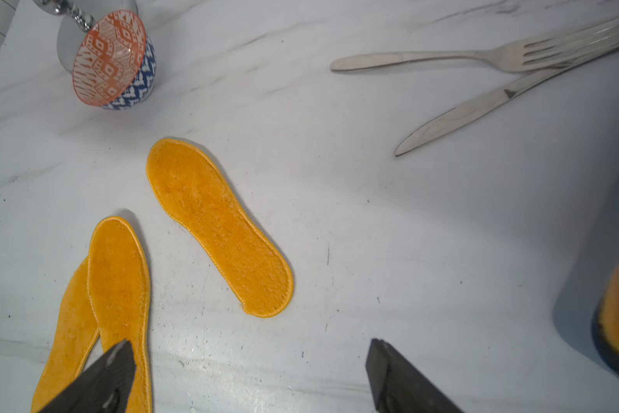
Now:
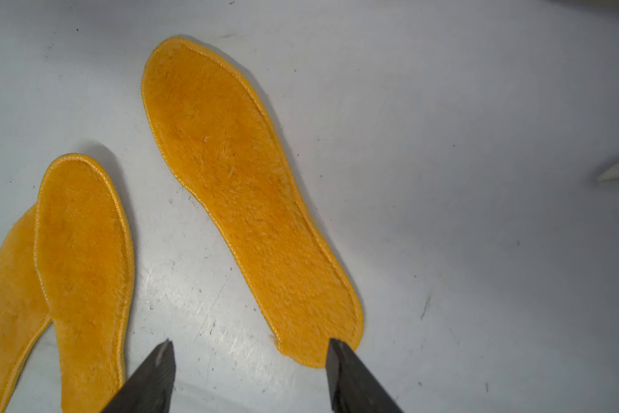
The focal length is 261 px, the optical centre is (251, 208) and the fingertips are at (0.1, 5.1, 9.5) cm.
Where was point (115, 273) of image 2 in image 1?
[137, 285]
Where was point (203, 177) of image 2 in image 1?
[184, 210]
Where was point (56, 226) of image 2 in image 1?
[100, 263]
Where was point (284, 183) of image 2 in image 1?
[229, 201]
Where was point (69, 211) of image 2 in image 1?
[107, 252]
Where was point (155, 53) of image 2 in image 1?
[152, 149]
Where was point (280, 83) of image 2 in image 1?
[221, 147]
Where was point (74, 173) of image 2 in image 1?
[110, 228]
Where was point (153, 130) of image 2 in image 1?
[154, 191]
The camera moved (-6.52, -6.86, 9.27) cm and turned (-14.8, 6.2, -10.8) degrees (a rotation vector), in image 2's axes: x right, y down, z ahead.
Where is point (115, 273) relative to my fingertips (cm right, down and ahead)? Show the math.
Same point in image 1: (137, 285)
Lens distortion: small
Without the rotation = (137, 285) rotated by (14.8, -6.2, 10.8) degrees = (99, 192)
Disparity in y = 192 - 273 = -81 px
Pixels from centre = 192 - 208 = -16 px
Depth = (focal length * move down - pixels from centre * move ahead) / disparity = (261 * (-6.86) - (-16) * 9.27) / (-81) = (-1790.46 - (-148.32)) / (-81) = -1642.14 / (-81) = 20.3 cm
Right of the camera ≈ -10.7 cm
Down from the camera ≈ 4.7 cm
From the fingertips = (right, down, depth) - fingertips = (-10.7, 4.7, 20.3) - (0.1, 5.1, 9.5) = (-10.8, -0.4, 10.8) cm
Between the fingers? no
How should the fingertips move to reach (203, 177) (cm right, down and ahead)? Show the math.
Same point in image 1: (184, 210)
Lens distortion: small
Without the rotation = (184, 210) rotated by (14.8, -6.2, 10.8) degrees = (157, 124)
Disparity in y = 124 - 177 = -53 px
Pixels from centre = 124 - 208 = -84 px
Depth = (focal length * move down - pixels from centre * move ahead) / disparity = (261 * (-6.86) - (-84) * 9.27) / (-53) = (-1790.46 - (-778.68)) / (-53) = -1011.78 / (-53) = 19.1 cm
Right of the camera ≈ -3.6 cm
Down from the camera ≈ -2.1 cm
From the fingertips = (right, down, depth) - fingertips = (-3.6, -2.1, 19.1) - (0.1, 5.1, 9.5) = (-3.7, -7.2, 9.6) cm
Between the fingers? no
